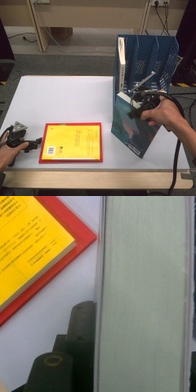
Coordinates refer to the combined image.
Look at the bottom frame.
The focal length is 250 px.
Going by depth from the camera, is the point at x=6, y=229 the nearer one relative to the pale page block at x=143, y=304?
No

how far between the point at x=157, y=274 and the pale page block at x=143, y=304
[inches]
About 0.3 in

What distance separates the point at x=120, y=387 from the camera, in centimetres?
About 6.2 cm

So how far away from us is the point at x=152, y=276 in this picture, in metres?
About 0.064 m

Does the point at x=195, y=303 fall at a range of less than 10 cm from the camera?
No

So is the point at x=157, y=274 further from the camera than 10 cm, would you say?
No

